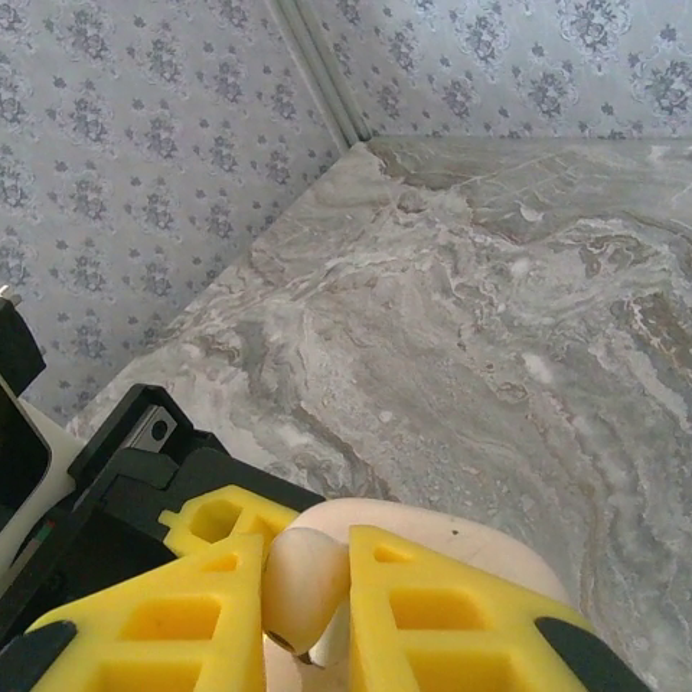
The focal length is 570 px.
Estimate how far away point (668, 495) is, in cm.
30.0
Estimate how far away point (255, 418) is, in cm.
50.3
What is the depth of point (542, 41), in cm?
52.9
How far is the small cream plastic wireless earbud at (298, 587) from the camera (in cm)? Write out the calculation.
Real size: about 1.7 cm
Edge pixels: (270, 637), (328, 537)
Apparent size = sqrt((328 - 270)^2 + (637 - 537)^2) = 116 px
Distance from the camera = focal length * real size / apparent size = 570 * 1.7 / 116 = 8.4 cm
